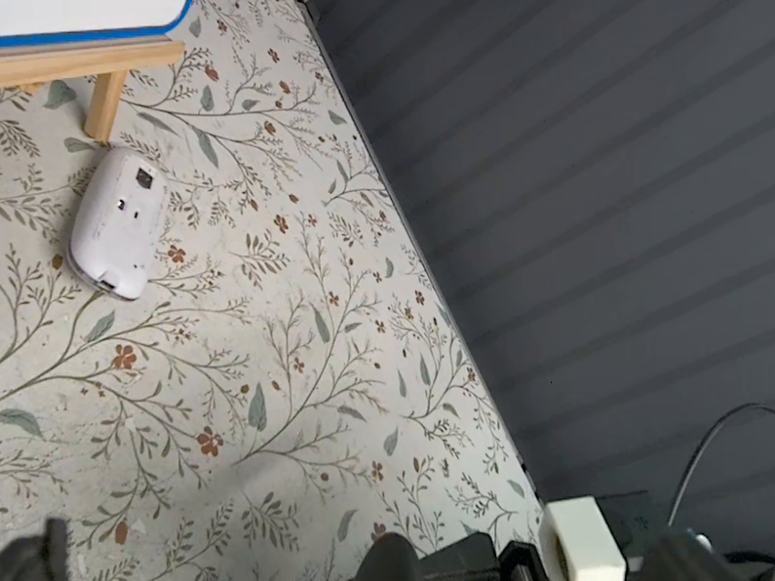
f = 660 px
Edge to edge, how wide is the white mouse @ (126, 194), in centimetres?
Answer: Close to 5.3 centimetres.
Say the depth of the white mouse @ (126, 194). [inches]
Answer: 16.9 inches from the camera.
